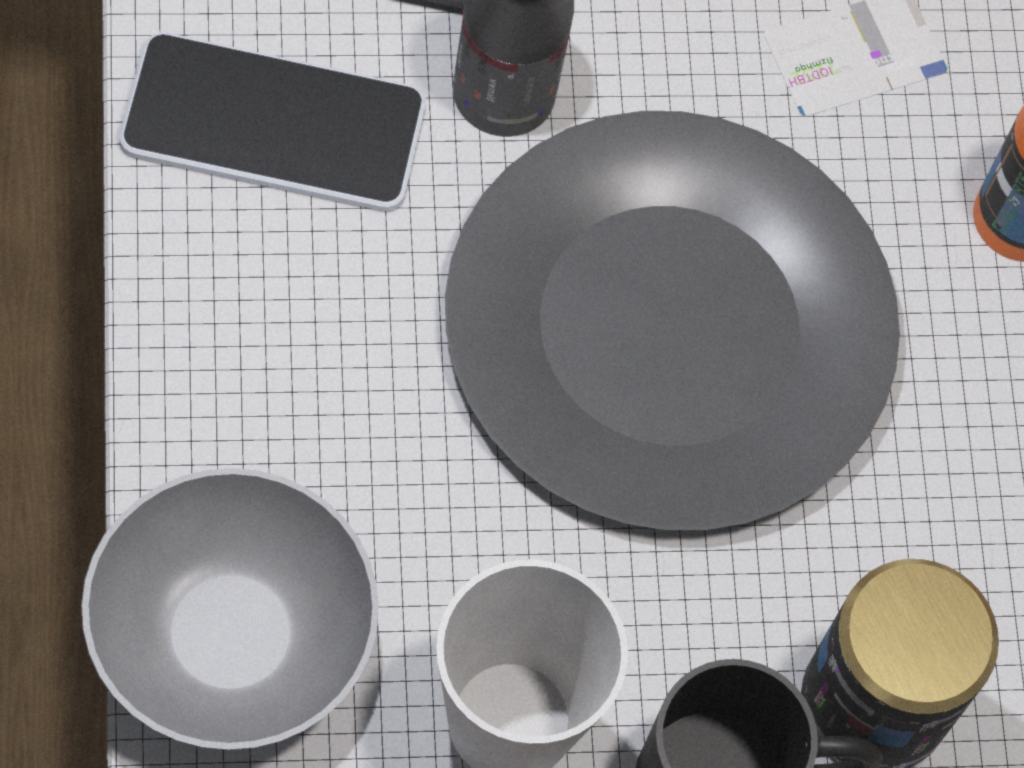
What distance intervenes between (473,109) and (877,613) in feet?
1.180

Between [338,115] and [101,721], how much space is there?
0.745 meters

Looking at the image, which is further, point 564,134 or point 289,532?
point 564,134

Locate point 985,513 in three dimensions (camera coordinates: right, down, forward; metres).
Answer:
(0.237, 0.065, 1.583)

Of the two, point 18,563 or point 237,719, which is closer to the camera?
point 237,719

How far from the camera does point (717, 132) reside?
1.636 metres

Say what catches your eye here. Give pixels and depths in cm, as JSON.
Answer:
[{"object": "bowl", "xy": [230, 608], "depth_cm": 152.5}, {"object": "can", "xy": [902, 659], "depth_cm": 143.3}]

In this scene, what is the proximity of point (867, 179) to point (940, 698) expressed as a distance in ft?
1.094

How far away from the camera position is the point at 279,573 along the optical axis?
60.36 inches

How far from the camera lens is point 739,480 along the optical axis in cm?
156.6

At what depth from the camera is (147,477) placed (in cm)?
155.2

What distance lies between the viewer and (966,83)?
5.501 feet

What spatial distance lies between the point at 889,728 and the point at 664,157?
341 mm

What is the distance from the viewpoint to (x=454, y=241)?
1.615 m

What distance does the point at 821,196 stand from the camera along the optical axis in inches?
64.07

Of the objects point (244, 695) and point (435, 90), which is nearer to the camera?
point (244, 695)

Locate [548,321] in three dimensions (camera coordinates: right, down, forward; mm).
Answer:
(18, -32, 1598)

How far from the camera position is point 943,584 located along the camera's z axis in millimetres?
1449
